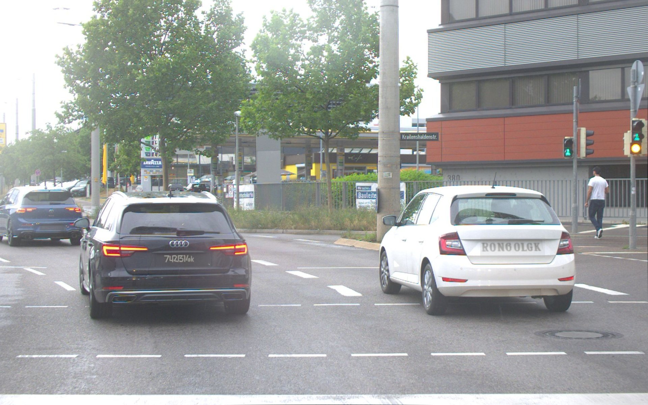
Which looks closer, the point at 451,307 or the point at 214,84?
the point at 451,307

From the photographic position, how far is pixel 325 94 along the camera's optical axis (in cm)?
3571

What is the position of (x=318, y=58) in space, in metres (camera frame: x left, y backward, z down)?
(0.11, -38.07, -4.59)

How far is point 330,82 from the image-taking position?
3571cm

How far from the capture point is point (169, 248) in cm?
1180

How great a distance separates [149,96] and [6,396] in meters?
35.6

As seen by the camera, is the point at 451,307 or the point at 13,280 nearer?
the point at 451,307

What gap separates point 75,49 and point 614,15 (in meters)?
21.3

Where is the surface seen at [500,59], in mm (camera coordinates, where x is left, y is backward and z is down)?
(-7693, -49749, -5947)

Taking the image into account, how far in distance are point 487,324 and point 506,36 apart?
126ft

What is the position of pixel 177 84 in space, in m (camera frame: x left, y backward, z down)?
(5.37, -42.90, -4.21)

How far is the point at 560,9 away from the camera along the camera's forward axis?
48.0 m

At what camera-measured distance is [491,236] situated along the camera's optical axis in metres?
12.2

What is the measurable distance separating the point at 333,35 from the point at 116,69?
9744 millimetres

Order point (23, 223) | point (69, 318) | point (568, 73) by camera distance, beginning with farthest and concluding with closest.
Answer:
point (568, 73) > point (23, 223) > point (69, 318)

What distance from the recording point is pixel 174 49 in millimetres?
45270

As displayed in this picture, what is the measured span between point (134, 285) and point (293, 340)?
177 cm

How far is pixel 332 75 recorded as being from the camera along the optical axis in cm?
3540

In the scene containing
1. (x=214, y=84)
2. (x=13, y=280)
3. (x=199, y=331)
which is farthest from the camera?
(x=214, y=84)

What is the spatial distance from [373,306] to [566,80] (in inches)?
1402

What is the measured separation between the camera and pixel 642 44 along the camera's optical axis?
4489cm

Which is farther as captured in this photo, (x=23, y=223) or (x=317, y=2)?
(x=317, y=2)

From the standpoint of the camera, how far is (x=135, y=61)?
4281 centimetres
